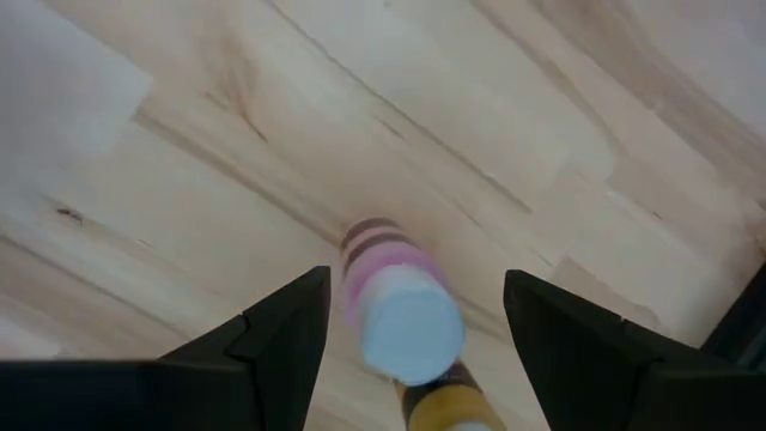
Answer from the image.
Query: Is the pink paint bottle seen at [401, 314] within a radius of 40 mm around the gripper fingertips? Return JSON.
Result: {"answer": true}
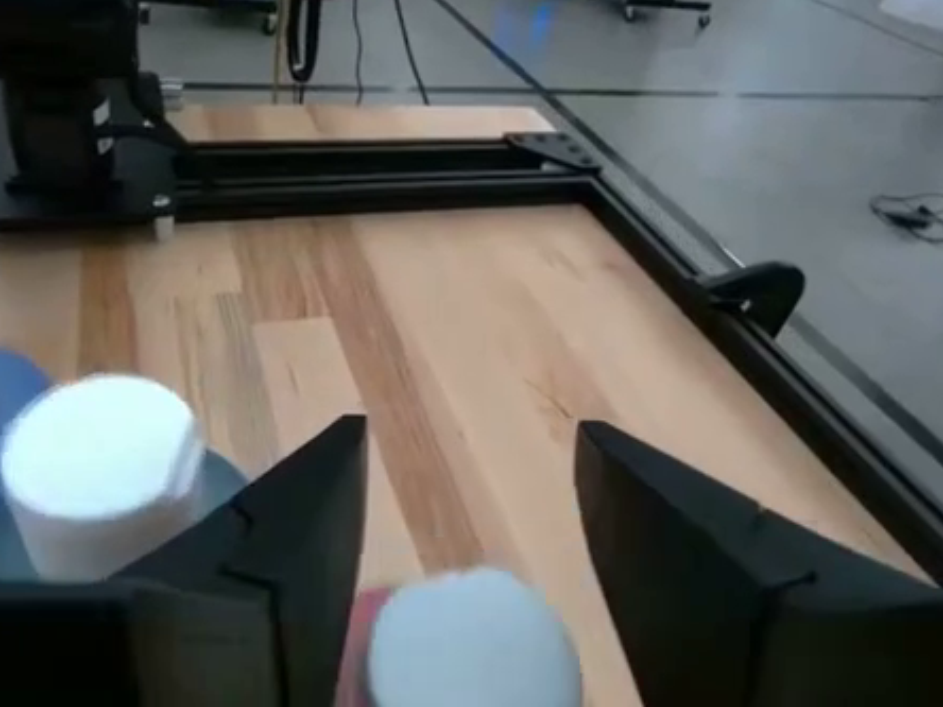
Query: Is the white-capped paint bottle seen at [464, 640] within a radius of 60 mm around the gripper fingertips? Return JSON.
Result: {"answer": true}
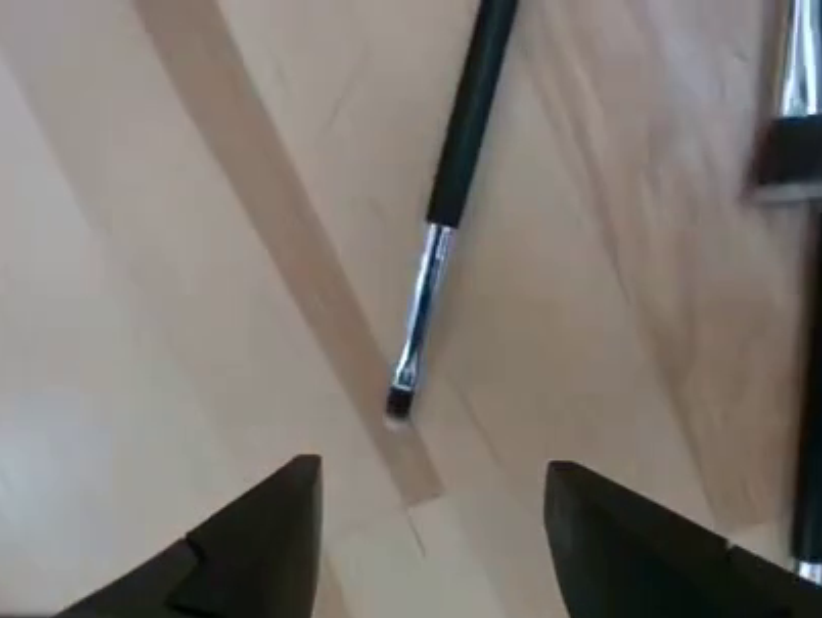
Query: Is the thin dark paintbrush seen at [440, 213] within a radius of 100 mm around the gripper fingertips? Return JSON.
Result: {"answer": true}
